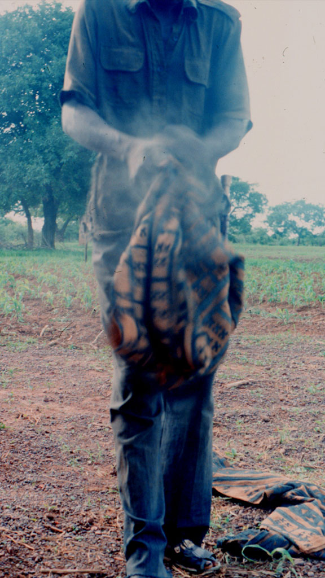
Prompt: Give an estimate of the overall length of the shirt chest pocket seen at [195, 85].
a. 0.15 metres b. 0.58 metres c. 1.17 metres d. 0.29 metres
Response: a

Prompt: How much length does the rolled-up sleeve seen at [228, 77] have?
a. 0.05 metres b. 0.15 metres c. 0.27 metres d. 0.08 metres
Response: c

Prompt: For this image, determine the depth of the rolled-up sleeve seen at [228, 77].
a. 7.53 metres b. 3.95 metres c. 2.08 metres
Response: c

